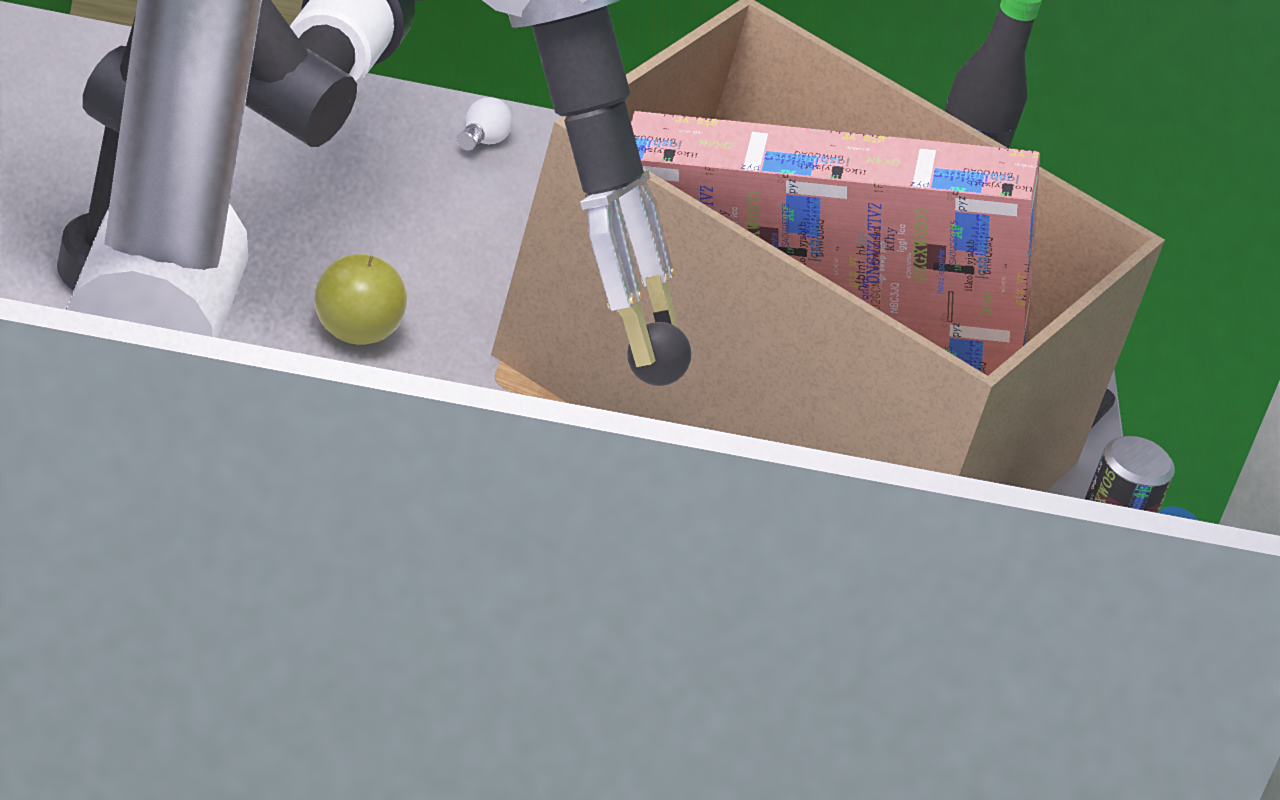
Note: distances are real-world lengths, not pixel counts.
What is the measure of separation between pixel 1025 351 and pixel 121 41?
2.757 feet

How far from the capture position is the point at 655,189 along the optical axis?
301.5 centimetres

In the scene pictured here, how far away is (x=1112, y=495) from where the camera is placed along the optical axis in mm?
3040

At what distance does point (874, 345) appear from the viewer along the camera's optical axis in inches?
116.67

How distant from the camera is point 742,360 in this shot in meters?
3.04

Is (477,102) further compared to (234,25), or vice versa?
(477,102)

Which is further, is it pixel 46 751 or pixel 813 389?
pixel 813 389

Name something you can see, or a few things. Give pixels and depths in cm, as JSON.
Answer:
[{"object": "bulb", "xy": [485, 123], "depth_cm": 335.7}]

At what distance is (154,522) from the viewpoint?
8.720 ft

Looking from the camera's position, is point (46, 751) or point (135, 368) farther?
point (46, 751)

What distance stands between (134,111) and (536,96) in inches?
79.35

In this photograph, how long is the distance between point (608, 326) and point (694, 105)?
23.0 centimetres

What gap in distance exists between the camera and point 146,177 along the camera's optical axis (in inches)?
107.74

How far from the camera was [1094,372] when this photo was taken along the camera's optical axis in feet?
10.30

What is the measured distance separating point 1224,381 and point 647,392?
163.0 centimetres

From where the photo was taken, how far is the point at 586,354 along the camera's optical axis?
3.12 meters

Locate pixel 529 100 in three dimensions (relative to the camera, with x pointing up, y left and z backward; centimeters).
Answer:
(33.4, 12.3, -470.7)

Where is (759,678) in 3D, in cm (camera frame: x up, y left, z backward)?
(-18.1, -7.8, -273.9)
